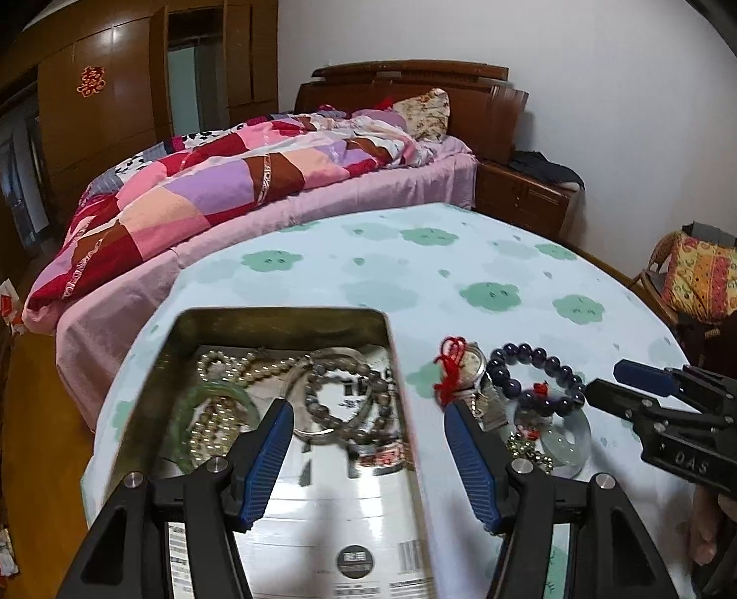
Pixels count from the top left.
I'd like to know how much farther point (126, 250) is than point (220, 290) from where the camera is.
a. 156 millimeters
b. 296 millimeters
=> b
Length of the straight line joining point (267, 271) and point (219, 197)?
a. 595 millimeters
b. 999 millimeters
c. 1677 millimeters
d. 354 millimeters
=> a
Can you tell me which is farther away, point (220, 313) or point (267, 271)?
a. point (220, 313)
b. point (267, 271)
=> b
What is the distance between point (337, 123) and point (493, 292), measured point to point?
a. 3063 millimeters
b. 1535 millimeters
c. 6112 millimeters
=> b
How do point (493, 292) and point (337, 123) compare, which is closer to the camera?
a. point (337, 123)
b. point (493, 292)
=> b
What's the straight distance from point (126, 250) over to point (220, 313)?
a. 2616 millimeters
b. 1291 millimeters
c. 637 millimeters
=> c
